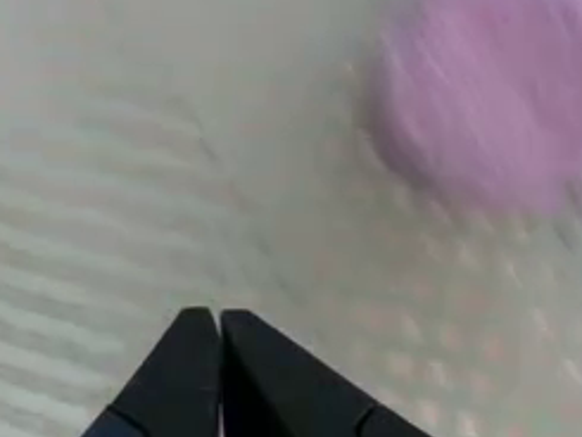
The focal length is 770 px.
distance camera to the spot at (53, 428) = 0.35m
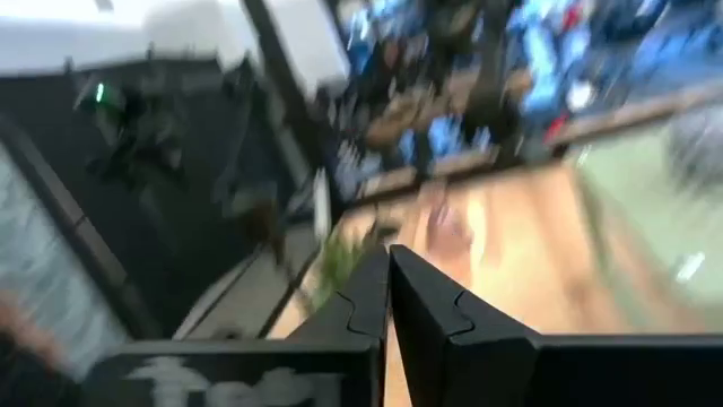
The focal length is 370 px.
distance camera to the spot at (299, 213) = 0.91m
